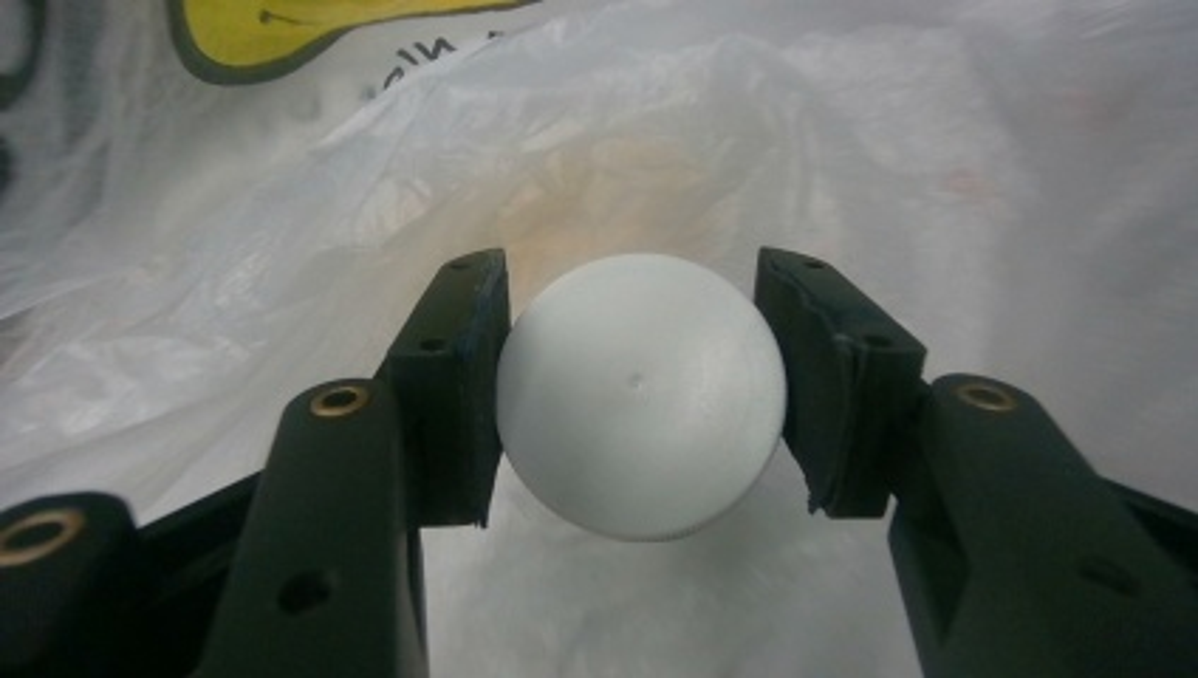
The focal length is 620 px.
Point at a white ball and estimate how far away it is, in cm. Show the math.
Location: (642, 379)
Edge pixels: (498, 396), (784, 396)
Apparent span = 784 - 498 = 286 px
Actual span ≈ 4.4 cm
Distance = focal length * actual span / apparent span = 620 * 4.4 / 286 = 9.5 cm
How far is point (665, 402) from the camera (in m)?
0.092
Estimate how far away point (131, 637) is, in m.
0.061
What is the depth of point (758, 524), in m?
0.146
